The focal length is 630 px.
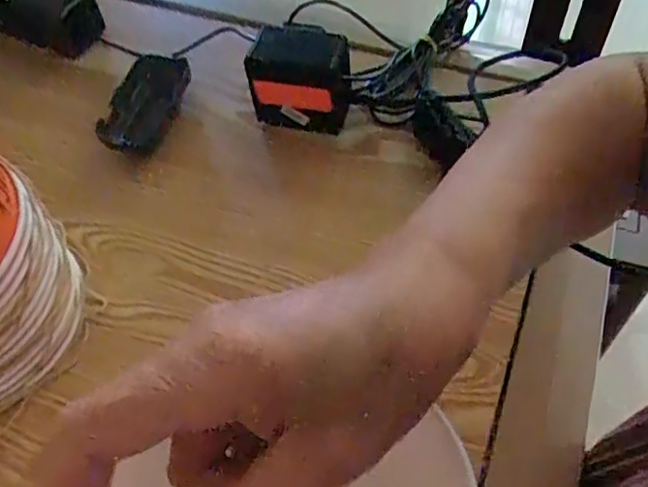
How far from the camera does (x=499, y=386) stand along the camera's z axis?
1.340ft

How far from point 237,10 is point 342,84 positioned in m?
0.236

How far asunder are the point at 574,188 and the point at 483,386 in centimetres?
14.0

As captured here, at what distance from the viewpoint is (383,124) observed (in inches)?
21.08

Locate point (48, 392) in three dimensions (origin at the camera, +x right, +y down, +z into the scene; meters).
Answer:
(-0.187, 0.101, 0.428)

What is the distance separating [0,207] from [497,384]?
32.6cm

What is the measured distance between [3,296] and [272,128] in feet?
0.874

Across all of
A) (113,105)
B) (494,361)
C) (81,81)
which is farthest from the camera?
(81,81)

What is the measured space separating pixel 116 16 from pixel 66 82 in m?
0.090

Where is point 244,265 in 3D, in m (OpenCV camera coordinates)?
(-0.060, 0.017, 0.478)

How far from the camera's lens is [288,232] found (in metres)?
0.502

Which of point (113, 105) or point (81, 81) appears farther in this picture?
point (81, 81)

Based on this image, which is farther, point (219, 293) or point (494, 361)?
point (219, 293)

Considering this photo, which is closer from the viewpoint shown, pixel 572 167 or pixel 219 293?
pixel 572 167

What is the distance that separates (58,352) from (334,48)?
12.81 inches

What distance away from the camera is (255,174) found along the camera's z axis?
0.534 m

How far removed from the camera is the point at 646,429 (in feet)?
1.124

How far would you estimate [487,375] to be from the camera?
0.412 metres

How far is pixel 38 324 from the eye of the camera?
407 millimetres

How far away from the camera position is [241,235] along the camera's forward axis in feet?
1.619

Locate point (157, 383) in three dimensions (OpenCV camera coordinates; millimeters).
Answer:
(-46, 38, 172)

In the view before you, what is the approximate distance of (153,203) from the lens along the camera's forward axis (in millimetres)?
521

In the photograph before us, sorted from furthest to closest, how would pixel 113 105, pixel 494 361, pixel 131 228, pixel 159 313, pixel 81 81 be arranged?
pixel 81 81, pixel 113 105, pixel 131 228, pixel 159 313, pixel 494 361
